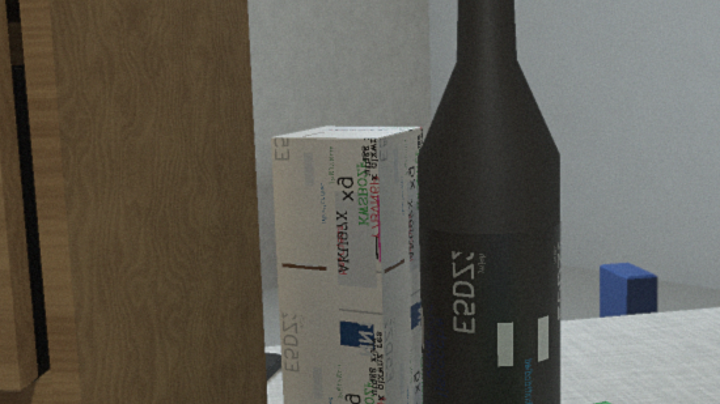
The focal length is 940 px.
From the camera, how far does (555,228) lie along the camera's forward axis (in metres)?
0.50

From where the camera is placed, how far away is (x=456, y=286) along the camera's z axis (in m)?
0.49

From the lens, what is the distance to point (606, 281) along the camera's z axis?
1.67 meters

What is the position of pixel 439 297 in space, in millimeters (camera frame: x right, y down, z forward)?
(42, 51, 501)

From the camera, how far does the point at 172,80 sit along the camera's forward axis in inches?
15.46

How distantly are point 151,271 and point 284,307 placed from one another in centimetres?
22.0

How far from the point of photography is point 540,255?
0.49 metres

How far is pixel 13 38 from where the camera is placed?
55.1cm

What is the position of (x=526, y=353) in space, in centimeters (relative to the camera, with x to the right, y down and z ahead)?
(8.6, 7.9, 49.4)

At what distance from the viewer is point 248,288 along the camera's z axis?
1.720 ft

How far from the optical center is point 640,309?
1.61m

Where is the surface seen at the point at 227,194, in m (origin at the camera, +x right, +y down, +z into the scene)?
(-0.069, -0.004, 0.481)

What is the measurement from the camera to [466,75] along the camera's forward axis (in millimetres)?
491
